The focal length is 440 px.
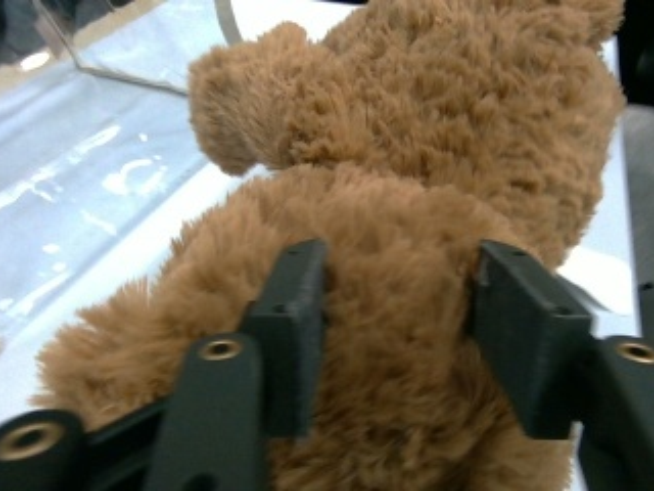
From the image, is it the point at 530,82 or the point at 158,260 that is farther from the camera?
the point at 158,260

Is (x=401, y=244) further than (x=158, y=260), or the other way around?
(x=158, y=260)

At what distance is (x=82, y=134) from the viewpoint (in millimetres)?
352

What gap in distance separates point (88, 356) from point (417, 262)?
0.068m

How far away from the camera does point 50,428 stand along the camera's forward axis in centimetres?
5.7

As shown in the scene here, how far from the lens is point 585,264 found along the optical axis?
0.791 feet

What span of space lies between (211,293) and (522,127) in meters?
0.092

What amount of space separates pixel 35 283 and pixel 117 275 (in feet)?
0.143

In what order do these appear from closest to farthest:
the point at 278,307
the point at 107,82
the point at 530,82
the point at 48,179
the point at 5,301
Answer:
the point at 278,307, the point at 530,82, the point at 5,301, the point at 48,179, the point at 107,82

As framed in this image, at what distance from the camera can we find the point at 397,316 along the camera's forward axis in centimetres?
8.5

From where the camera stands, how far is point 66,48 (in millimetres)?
403

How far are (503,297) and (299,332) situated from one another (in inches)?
1.45

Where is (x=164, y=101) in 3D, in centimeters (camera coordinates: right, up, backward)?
(-13.5, 12.1, -38.0)

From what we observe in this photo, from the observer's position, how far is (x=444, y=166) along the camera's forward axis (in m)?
0.114

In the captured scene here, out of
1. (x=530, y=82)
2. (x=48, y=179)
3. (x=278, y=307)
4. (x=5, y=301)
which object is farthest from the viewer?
(x=48, y=179)

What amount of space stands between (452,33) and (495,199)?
6.4 cm

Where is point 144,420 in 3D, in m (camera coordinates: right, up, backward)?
(-0.025, -0.024, -0.062)

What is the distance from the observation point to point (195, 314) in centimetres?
8.8

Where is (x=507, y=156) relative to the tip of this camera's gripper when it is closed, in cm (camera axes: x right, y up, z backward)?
(2.9, 3.0, -0.4)

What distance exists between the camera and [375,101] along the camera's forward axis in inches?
5.06

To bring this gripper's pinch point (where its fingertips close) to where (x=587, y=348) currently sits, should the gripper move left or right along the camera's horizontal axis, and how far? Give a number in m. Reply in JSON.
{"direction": "right", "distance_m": 0.019}

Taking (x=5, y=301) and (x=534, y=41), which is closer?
(x=534, y=41)

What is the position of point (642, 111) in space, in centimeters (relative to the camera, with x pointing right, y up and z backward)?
(112.7, 47.9, -148.7)

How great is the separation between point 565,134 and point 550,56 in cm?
2.7

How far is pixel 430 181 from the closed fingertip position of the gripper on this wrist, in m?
0.025

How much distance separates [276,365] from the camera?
6.7 cm

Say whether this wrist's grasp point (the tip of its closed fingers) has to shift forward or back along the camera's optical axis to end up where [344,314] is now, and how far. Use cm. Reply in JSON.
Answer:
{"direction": "back", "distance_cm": 2.6}
